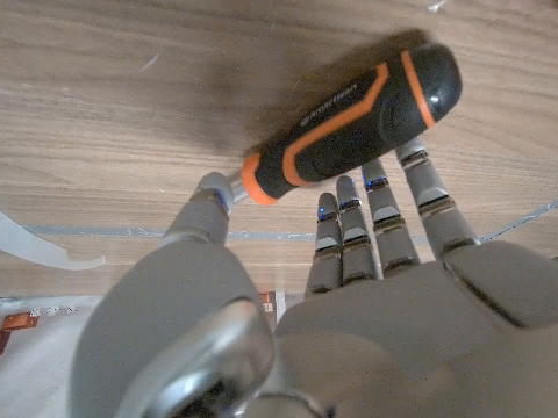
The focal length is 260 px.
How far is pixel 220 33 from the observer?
115mm

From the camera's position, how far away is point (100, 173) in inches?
7.63

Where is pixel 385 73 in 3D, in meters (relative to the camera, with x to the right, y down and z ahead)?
(0.044, -0.051, 0.103)

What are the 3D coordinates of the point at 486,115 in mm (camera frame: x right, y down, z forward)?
(128, -53, 150)

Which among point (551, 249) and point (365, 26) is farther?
point (551, 249)

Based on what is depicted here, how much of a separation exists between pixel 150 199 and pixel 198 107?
10.8 centimetres

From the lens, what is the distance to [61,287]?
1.413ft

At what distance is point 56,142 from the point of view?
168 millimetres

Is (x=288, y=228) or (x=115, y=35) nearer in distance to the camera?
(x=115, y=35)

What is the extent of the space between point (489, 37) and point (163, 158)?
19.2 cm

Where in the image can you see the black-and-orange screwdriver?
(353, 116)

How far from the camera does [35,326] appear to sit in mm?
456

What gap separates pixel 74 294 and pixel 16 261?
15.7 centimetres

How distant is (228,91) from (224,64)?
0.013m

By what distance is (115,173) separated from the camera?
0.636 ft

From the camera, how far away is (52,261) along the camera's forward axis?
332mm

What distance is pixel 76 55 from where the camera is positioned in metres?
0.124
